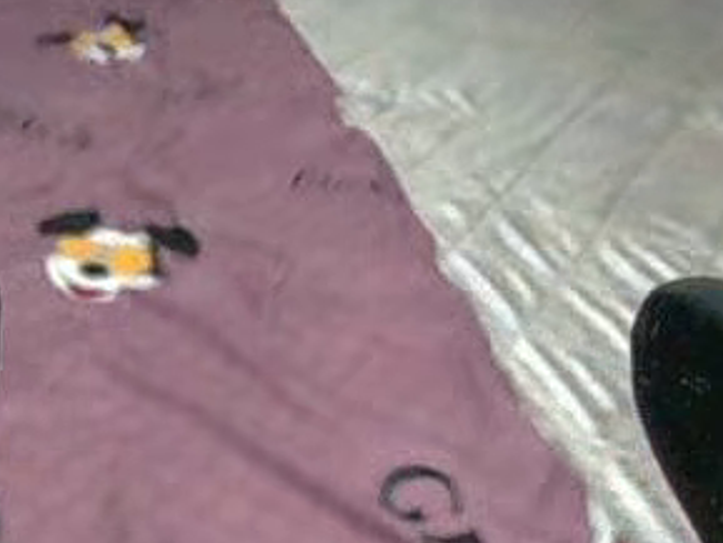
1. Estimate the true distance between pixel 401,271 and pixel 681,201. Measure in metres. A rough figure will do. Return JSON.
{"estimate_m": 0.32}
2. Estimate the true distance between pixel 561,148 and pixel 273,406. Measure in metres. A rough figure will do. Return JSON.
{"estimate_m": 0.52}
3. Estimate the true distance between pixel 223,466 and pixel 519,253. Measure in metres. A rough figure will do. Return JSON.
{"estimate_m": 0.36}
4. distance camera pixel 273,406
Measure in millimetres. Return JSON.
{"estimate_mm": 618}
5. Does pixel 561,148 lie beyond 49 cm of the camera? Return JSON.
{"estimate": true}
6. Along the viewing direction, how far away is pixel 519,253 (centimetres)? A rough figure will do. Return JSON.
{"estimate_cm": 84}
